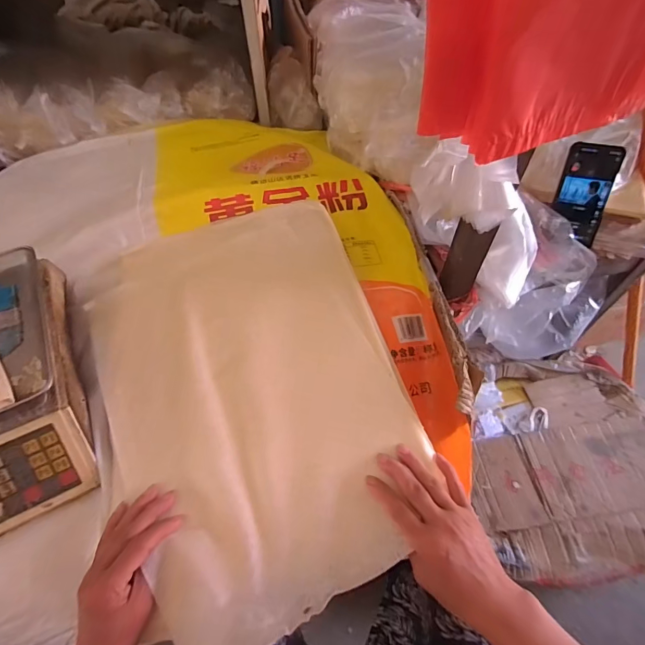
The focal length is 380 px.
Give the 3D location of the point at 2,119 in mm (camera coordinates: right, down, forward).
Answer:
(-688, -437, 772)

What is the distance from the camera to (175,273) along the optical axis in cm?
56.6

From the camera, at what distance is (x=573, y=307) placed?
2.325ft

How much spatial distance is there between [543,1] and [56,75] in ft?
3.270

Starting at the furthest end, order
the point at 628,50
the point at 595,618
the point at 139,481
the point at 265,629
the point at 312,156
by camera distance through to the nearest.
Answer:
the point at 595,618 → the point at 312,156 → the point at 139,481 → the point at 265,629 → the point at 628,50

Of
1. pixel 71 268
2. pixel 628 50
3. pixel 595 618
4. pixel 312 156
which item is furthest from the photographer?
pixel 595 618

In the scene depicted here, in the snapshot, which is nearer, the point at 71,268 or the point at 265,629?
the point at 265,629

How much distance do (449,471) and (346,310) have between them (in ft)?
0.726

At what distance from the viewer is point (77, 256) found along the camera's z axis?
0.590 m

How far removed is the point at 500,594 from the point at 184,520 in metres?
0.299

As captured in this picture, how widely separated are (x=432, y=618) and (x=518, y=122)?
1.675ft

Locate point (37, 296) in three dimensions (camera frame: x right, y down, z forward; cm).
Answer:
(-35.9, -3.4, 46.9)

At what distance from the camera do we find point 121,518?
1.297ft

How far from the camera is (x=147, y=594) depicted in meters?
0.362

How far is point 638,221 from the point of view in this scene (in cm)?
57.5

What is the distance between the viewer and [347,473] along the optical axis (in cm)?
41.9

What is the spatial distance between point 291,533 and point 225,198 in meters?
0.507

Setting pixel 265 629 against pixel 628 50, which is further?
pixel 265 629

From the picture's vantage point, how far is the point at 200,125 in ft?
2.626

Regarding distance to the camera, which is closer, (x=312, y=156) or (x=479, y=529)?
(x=479, y=529)

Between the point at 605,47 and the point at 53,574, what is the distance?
0.650 meters

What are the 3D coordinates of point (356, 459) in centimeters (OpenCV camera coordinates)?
(3.6, 14.8, 42.7)

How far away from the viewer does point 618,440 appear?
32.54 inches
